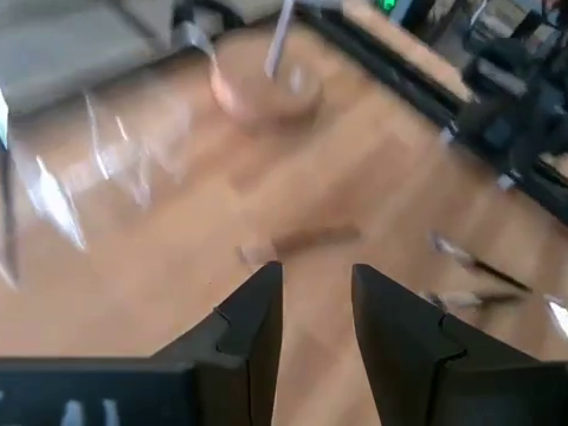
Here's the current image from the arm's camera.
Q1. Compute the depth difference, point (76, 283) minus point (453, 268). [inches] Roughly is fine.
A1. -5 inches

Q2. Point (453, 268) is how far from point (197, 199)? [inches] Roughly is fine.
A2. 12 inches

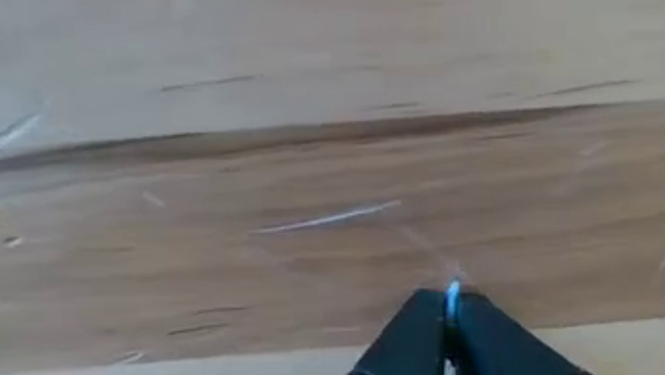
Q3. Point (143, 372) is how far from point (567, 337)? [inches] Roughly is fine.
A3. 3 inches

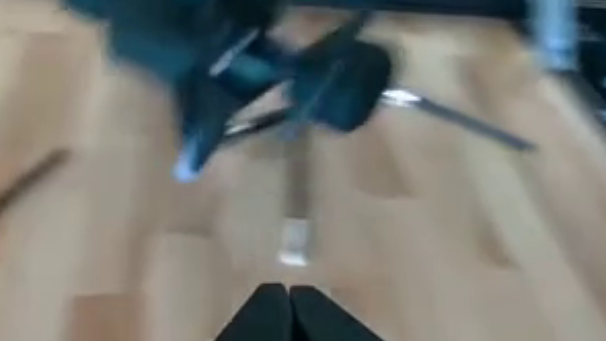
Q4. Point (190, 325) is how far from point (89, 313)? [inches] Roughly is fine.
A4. 2 inches

